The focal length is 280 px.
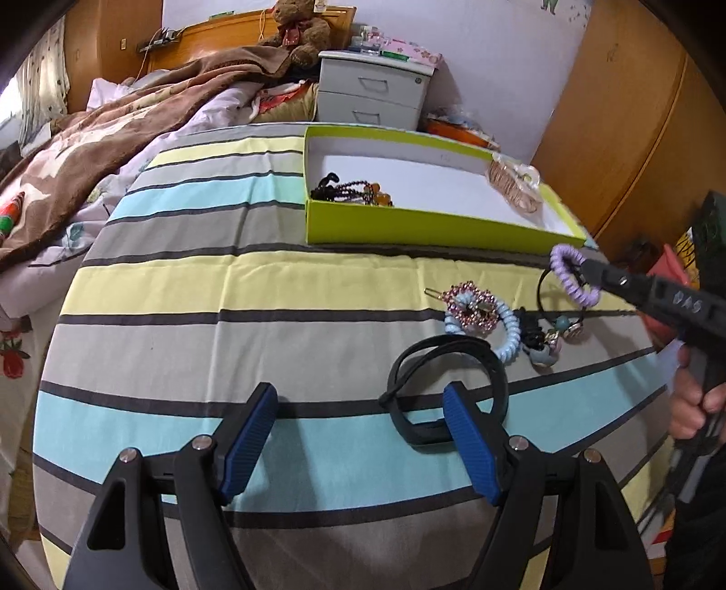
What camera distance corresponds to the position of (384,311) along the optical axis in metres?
0.16

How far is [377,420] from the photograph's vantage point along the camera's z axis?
0.409ft

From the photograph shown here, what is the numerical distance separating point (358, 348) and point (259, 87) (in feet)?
3.21

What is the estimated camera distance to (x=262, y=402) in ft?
0.32

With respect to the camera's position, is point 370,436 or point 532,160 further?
point 532,160

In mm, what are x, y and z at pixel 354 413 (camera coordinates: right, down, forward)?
(-2, 47, 125)

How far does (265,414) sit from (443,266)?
151 millimetres

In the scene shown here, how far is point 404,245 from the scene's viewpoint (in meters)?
0.19

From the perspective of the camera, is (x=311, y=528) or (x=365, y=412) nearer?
(x=311, y=528)

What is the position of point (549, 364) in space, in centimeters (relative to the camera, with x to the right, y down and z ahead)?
(12.0, 3.3, 14.4)

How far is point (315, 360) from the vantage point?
137mm

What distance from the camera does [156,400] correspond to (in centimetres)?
10.8

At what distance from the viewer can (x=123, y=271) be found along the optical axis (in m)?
0.14

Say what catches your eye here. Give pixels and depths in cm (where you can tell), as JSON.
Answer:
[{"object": "light blue coil hair tie", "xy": [499, 336]}, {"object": "striped cloth", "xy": [182, 282], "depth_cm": 14.9}, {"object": "black strap", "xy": [497, 385], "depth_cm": 13.6}, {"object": "purple coil hair tie", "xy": [573, 272]}, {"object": "pink sparkly clip", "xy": [472, 309], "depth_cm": 15.5}, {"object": "green box", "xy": [409, 229], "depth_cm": 18.0}]

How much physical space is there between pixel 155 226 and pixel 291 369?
0.17 meters

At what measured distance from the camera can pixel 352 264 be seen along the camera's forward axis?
0.18 m

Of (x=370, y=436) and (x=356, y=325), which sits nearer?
(x=370, y=436)
